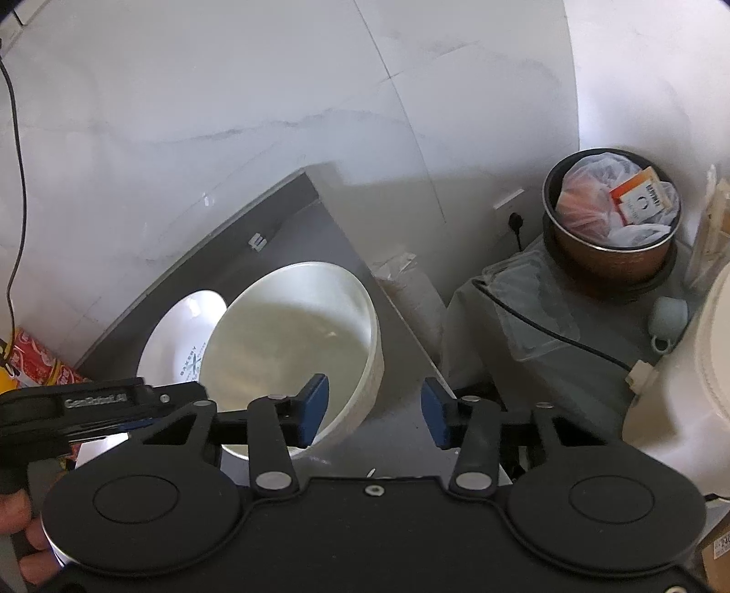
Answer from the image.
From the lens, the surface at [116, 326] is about 43.3 cm away.
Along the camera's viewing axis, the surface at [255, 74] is 32.1 cm out.
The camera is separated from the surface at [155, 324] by 46.1 cm.
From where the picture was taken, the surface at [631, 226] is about 36.1 cm away.
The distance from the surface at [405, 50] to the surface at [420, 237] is 33.4 cm.
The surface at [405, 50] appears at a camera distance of 36.9 cm.
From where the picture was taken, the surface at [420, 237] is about 61.2 cm away.
